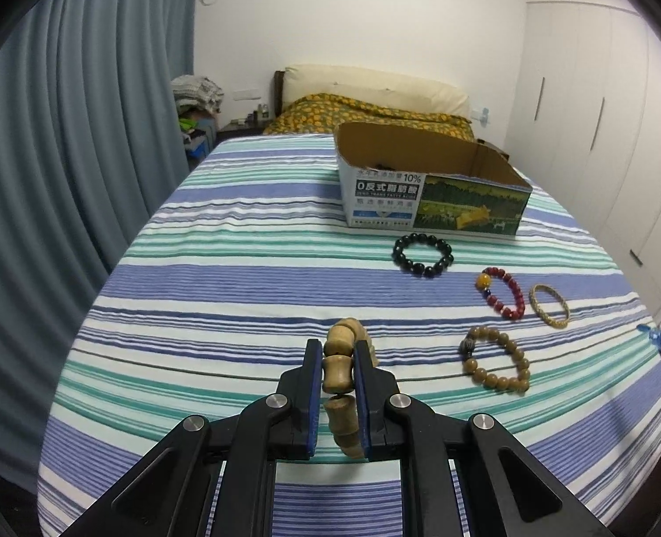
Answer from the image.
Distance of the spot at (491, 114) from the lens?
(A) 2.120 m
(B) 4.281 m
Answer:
(A) 2.120 m
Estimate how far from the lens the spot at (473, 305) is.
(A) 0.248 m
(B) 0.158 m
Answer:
(A) 0.248 m
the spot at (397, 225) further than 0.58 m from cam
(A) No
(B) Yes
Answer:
(A) No
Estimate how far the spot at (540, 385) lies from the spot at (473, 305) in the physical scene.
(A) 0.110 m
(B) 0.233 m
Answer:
(A) 0.110 m
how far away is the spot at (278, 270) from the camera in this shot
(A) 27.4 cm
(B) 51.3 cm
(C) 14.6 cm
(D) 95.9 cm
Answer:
(A) 27.4 cm
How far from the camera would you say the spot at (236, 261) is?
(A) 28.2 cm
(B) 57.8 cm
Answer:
(A) 28.2 cm
